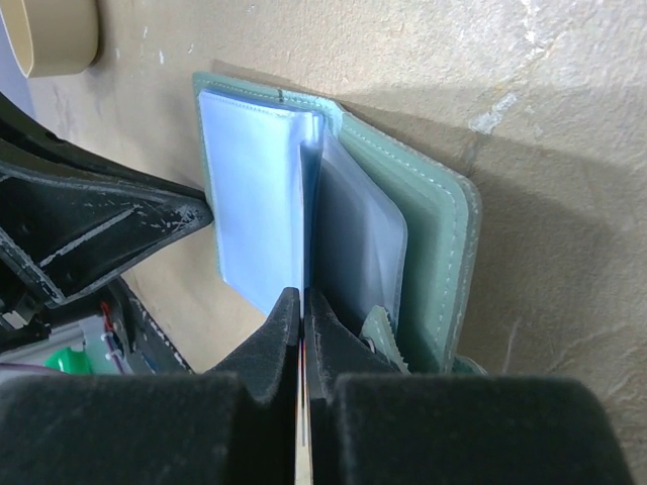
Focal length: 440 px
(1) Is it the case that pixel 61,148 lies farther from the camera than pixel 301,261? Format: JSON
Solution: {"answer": true}
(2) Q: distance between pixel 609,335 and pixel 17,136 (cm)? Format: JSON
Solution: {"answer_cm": 23.0}
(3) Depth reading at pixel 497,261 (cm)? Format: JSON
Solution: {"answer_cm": 11.0}
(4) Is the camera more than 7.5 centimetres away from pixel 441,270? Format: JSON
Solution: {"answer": true}
